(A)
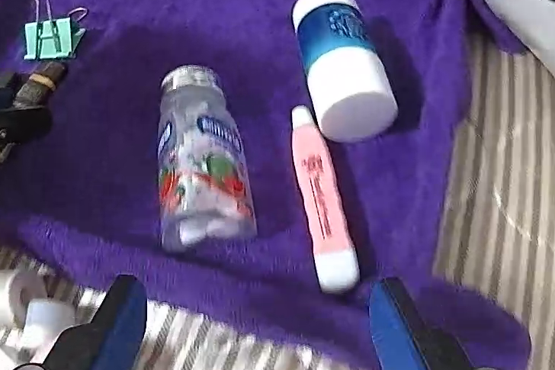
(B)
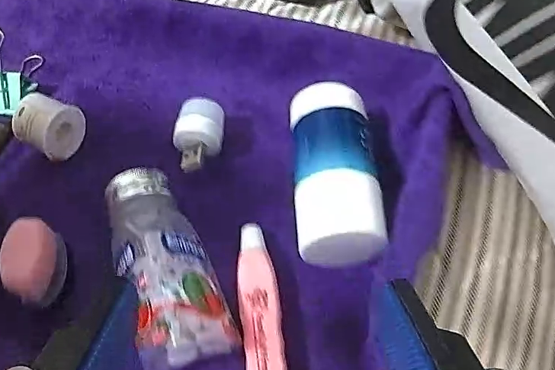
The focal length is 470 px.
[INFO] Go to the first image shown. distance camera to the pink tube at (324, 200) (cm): 18.9
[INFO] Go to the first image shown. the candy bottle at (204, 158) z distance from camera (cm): 18.4
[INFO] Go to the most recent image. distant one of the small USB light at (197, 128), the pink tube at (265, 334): small USB light
